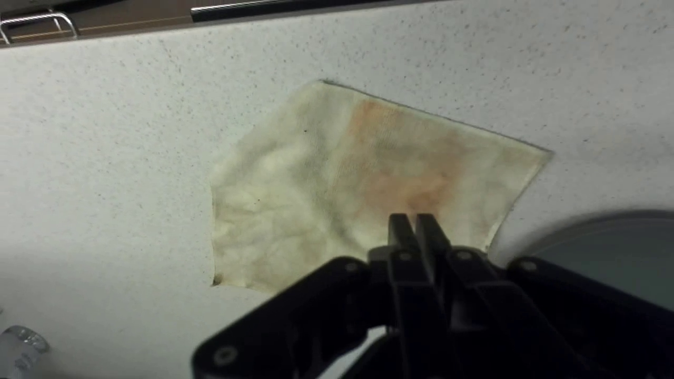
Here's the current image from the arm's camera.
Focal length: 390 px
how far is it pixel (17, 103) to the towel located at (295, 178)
The towel located at (295, 178) lies at a distance from pixel (17, 103) of about 29.0 centimeters.
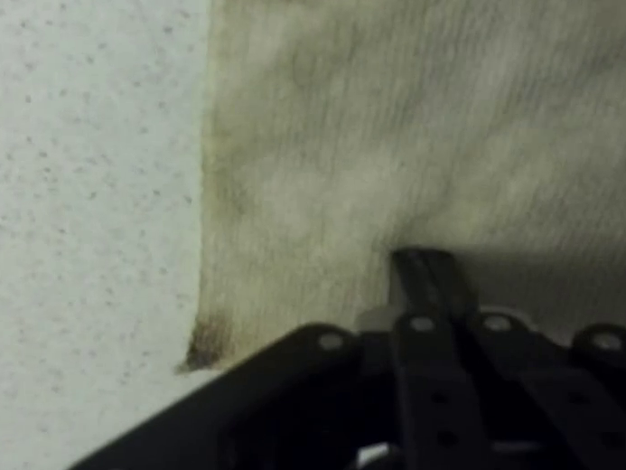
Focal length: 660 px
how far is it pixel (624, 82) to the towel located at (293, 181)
The towel located at (293, 181) lies at a distance from pixel (624, 82) of about 7.8 centimeters.
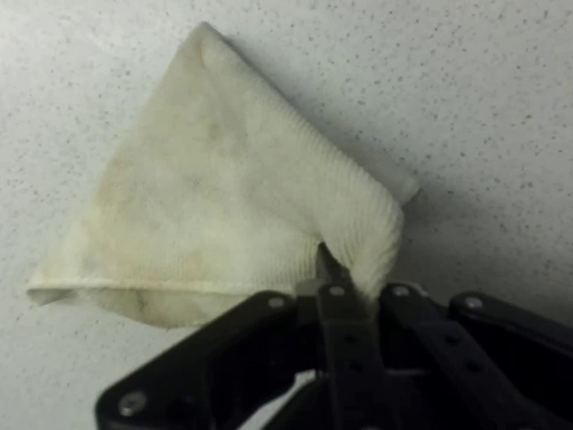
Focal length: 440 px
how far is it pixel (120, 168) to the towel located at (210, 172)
The towel located at (210, 172) lies at a distance from pixel (120, 168) of about 5.6 centimeters.
